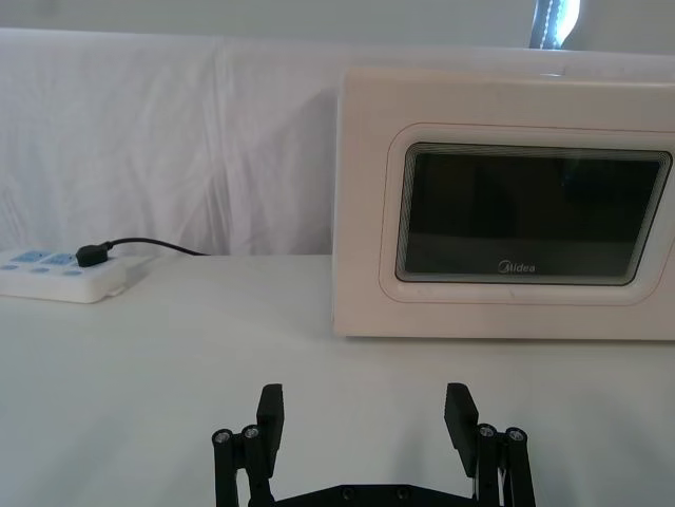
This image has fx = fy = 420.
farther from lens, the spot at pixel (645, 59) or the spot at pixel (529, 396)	The spot at pixel (645, 59).
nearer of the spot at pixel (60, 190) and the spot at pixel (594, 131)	The spot at pixel (594, 131).
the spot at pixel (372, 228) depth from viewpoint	14.2 inches.
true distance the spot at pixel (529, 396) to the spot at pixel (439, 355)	3.4 inches.
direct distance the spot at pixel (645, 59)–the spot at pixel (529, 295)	21.0 inches.
